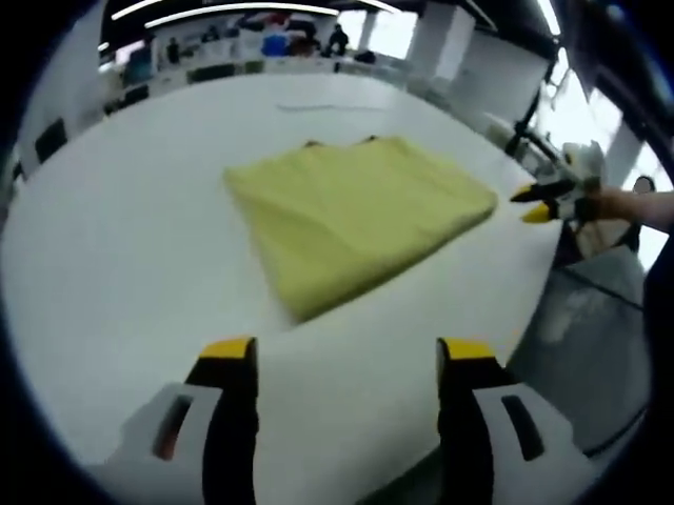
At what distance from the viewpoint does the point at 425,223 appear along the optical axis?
0.811ft

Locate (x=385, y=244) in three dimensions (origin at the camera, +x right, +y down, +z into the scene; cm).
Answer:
(3.9, -0.2, 21.2)

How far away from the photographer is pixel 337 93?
592mm

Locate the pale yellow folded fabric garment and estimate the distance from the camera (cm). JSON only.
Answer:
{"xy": [353, 209], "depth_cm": 23.3}

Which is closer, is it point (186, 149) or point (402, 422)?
point (402, 422)

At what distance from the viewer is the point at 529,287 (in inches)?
8.76

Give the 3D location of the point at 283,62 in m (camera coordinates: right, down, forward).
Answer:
(-0.613, -1.836, 1.598)

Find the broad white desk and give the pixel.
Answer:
(126, 241)

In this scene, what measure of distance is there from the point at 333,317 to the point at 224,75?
10.906ft

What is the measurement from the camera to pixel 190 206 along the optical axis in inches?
7.79

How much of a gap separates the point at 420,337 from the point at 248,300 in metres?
0.14

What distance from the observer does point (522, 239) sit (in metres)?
0.29

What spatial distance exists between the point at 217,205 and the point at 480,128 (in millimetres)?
5306

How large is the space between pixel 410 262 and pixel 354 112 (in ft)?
1.43

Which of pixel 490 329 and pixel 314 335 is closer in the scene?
pixel 314 335

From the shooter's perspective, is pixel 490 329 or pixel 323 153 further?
pixel 323 153

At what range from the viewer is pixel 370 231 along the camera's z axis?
8.62 inches

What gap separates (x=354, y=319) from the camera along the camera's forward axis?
0.16 m

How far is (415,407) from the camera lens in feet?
0.41
